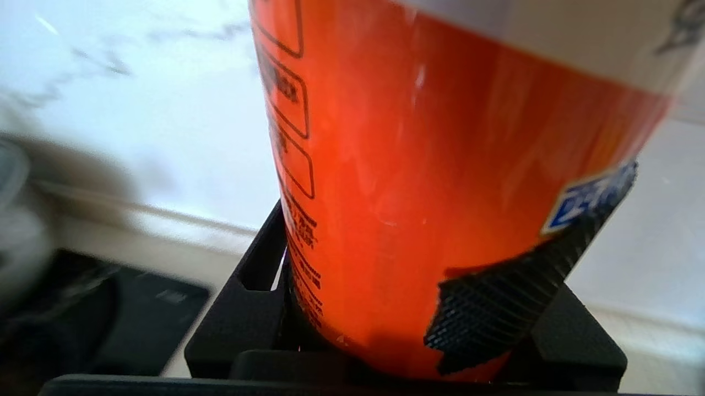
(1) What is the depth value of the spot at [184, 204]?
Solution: 0.419 meters.
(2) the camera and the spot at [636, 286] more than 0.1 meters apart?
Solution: Yes.
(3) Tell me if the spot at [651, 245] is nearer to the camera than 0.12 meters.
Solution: No.
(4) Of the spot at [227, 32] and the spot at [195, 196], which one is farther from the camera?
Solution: The spot at [195, 196].
